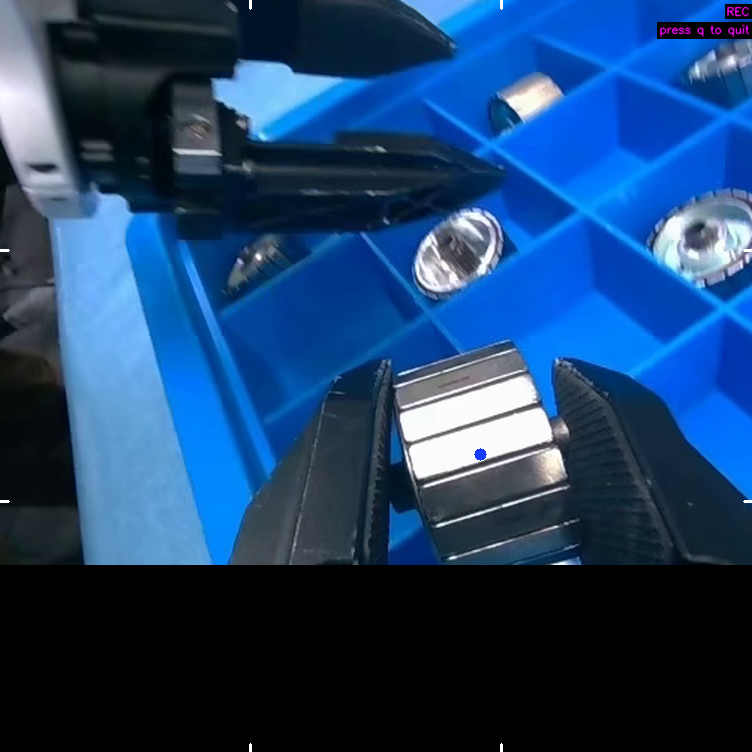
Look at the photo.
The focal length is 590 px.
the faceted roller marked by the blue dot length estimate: 3.5 cm
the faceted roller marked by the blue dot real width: 2.4 cm
